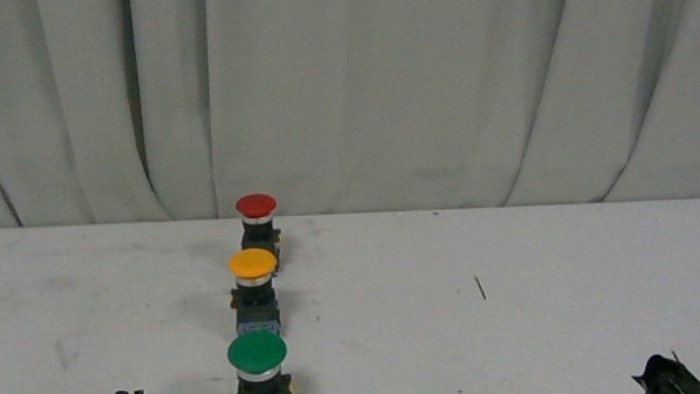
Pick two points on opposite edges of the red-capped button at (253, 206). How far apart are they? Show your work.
True size ≈ 3.7 cm
Opposite edges: (236, 206), (275, 206)
Apparent size = 275 - 236 = 39 px
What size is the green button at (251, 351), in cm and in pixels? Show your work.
True size ≈ 3.7 cm
Opposite edges: (228, 351), (286, 351)
Apparent size = 286 - 228 = 58 px
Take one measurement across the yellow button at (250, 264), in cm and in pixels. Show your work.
True size ≈ 3.7 cm
Opposite edges: (228, 264), (275, 264)
Apparent size = 275 - 228 = 47 px
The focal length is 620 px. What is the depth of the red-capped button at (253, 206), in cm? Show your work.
Distance from the camera = focal length × true size / apparent size = 620 × 3.7 / 39 = 58.8 cm
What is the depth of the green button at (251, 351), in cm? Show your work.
Distance from the camera = focal length × true size / apparent size = 620 × 3.7 / 58 = 39.6 cm
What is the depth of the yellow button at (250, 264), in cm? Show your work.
Distance from the camera = focal length × true size / apparent size = 620 × 3.7 / 47 = 48.8 cm
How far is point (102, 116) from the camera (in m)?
0.623
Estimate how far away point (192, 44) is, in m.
0.594
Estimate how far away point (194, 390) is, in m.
0.481
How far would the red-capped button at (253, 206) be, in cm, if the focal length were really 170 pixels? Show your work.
Distance from the camera = focal length × true size / apparent size = 170 × 3.7 / 39 = 16.1 cm
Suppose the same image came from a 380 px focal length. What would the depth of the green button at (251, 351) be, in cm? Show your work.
Distance from the camera = focal length × true size / apparent size = 380 × 3.7 / 58 = 24.2 cm
